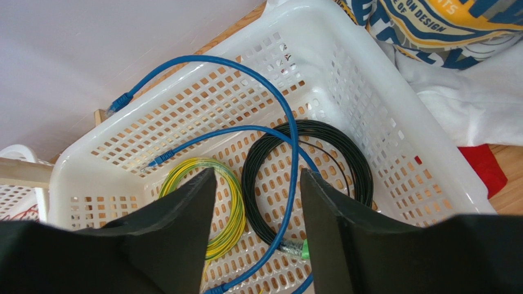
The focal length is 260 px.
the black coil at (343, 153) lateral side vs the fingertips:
Right.
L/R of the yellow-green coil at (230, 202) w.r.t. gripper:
Left.
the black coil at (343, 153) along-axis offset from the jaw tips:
83 mm.
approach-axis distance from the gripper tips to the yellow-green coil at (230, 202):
64 mm.
